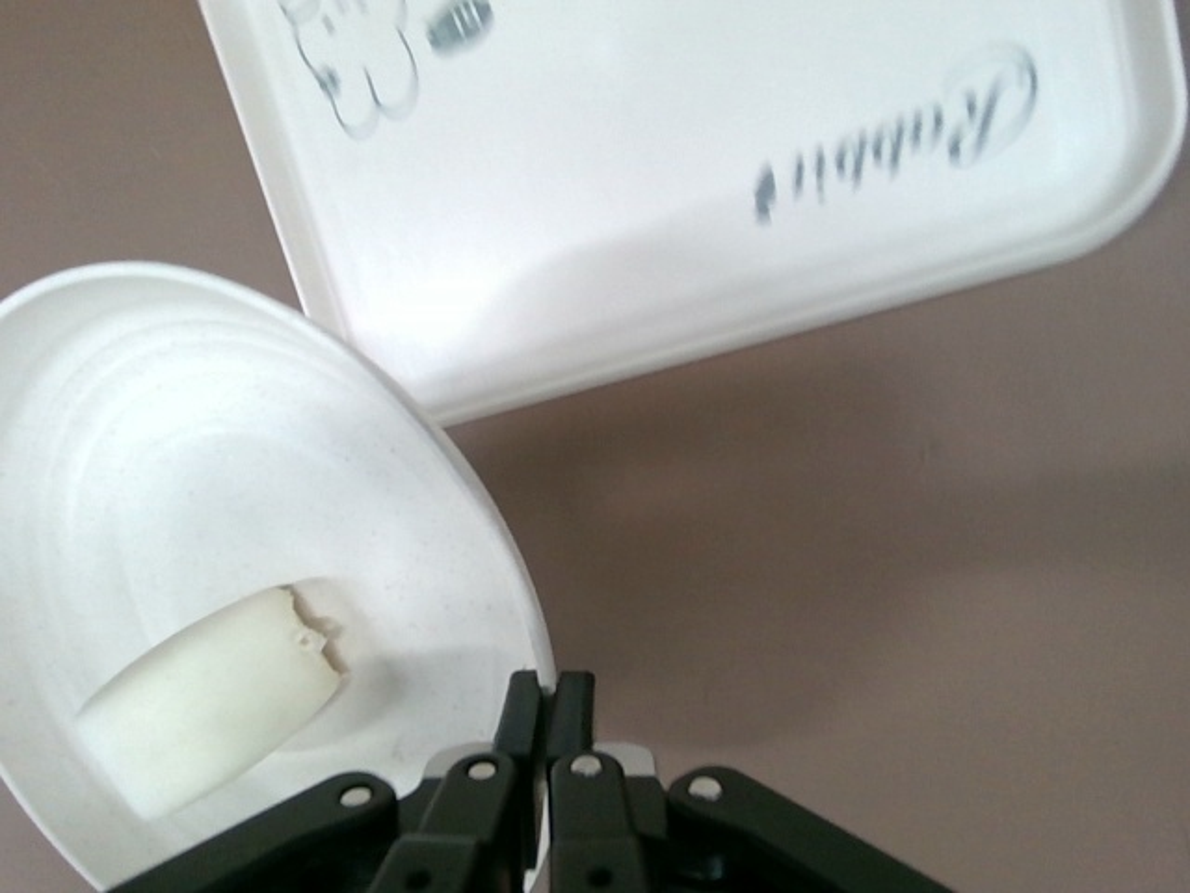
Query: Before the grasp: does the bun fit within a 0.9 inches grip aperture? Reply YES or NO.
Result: NO
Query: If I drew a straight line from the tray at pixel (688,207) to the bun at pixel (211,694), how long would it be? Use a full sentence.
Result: The distance of the tray from the bun is about 8.1 inches.
